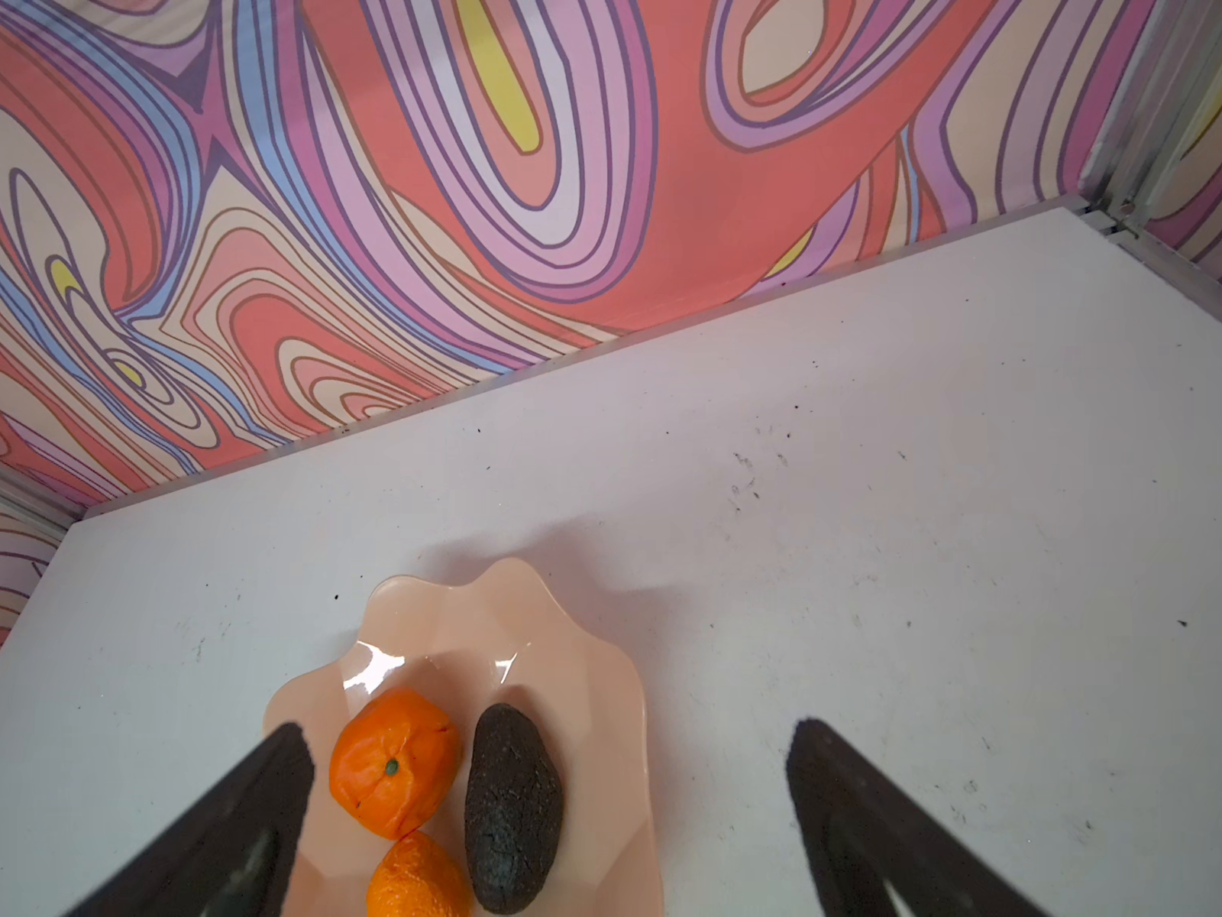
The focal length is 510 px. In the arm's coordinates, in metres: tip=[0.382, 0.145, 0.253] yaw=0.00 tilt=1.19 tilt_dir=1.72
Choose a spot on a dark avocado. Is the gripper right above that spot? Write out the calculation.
Dark avocado: pixel (512, 797)
Going straight down, the gripper lands at: (698, 857)
Error right in the image ≈ -0.085 m
Error up in the image ≈ 0.024 m
Image right, in the arm's axes = (cos(yaw), sin(yaw)) = (cos(0.00), sin(0.00)) = (1.000, 0.000)
Image up, in the arm's axes = (-sin(yaw), cos(yaw)) = (0.000, 1.000)
Move = error right × image right + error up × image up = -0.085 × (1.000, 0.000) + 0.024 × (0.000, 1.000) = (-0.085, 0.024) m
Goal = tip + move = (0.382, 0.145) + (-0.085, 0.024) = (0.297, 0.169) m
Length of the move = √((-0.085)² + 0.024²) = 0.088 m
Lined up (within 0.02 m)? 0.088 ≥ 0.02, so no
